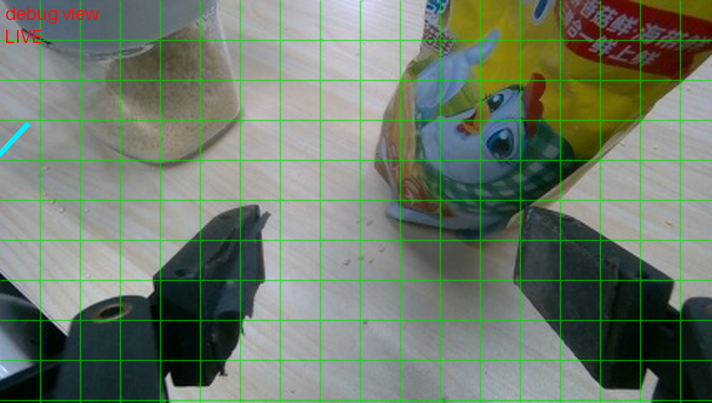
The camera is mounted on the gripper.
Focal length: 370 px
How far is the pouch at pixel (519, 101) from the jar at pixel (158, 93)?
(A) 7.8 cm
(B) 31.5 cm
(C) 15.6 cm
C
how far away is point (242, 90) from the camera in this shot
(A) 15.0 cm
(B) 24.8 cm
B
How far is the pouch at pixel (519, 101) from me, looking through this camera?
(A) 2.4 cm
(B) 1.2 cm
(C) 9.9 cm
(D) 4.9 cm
C
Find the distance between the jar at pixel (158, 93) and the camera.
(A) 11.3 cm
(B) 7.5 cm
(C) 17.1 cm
C
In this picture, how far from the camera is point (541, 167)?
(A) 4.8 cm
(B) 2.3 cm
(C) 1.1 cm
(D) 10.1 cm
D
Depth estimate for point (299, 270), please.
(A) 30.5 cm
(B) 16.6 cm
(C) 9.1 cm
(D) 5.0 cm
B
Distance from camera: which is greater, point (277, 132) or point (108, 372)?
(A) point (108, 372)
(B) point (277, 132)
B
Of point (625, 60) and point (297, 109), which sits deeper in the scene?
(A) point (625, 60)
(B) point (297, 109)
B
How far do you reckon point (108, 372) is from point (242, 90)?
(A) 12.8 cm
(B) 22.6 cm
B
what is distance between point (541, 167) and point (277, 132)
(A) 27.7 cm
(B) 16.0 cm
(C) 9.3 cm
B
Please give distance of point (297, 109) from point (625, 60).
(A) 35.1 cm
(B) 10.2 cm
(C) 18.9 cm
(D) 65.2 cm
C
